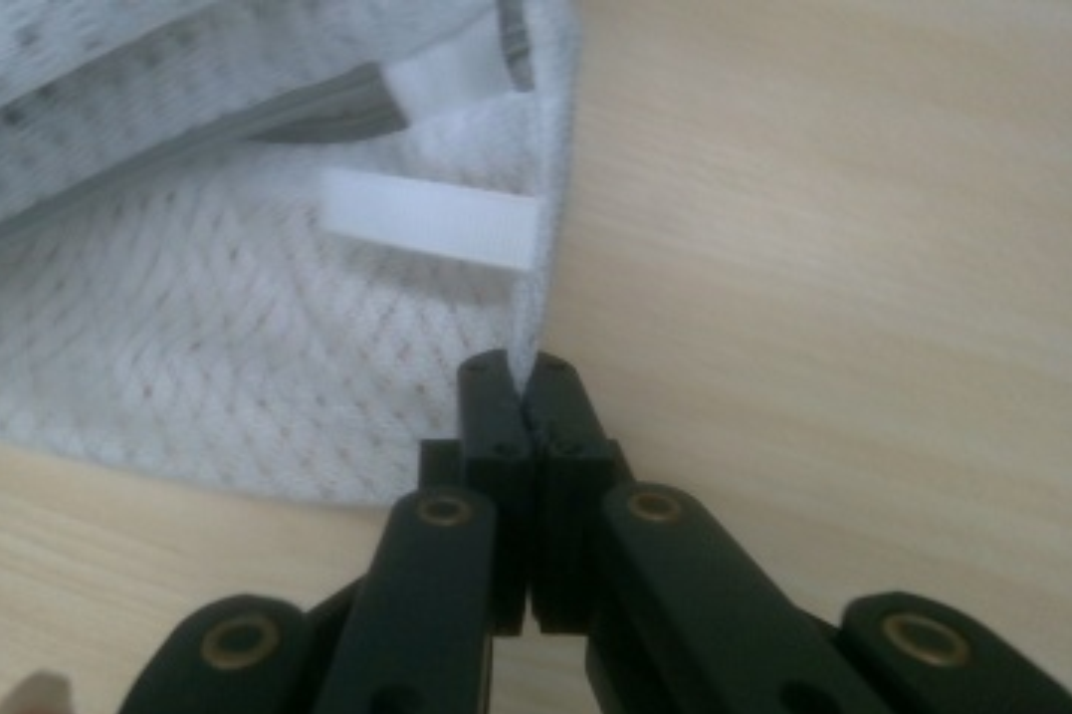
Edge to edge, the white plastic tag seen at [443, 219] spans 1.4 cm.
